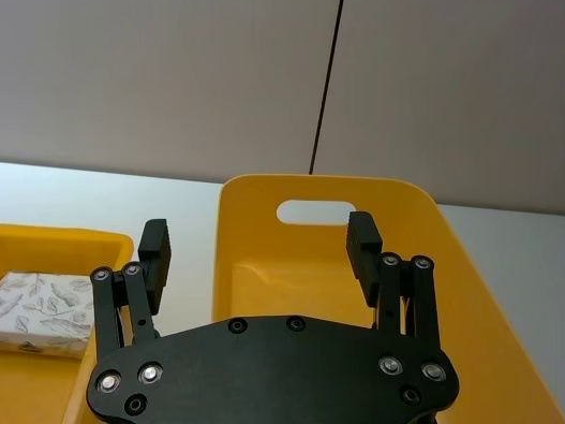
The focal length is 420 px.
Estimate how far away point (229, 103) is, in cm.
50.0
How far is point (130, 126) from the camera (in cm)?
52.7
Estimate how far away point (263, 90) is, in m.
0.487
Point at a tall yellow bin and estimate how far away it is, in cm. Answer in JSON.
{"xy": [277, 267], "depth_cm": 45.8}
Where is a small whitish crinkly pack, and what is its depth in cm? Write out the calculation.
Position in the image: (33, 311)
Endpoints: (28, 351), (34, 272)
Size in pixels = sqrt((34 - 28)^2 + (351 - 272)^2) = 79 px
Actual size: about 6.4 cm
Depth = focal length * actual size / size in pixels = 420 * 6.4 / 79 = 34.0 cm
